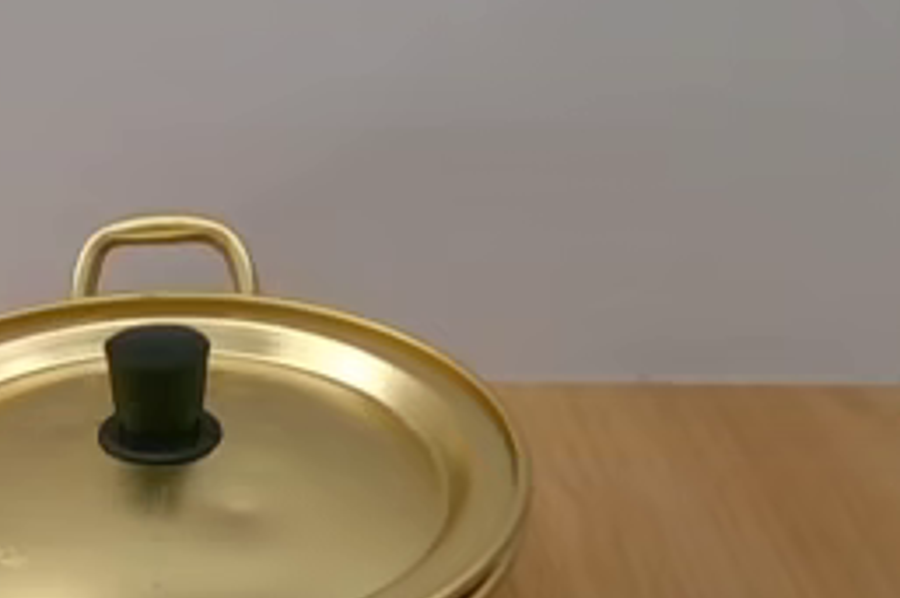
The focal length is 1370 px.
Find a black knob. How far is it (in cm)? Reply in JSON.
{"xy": [159, 361], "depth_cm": 29.1}
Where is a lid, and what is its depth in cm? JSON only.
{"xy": [89, 480], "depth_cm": 29.0}
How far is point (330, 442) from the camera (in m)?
0.311
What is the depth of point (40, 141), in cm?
45.7
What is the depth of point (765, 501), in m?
0.421
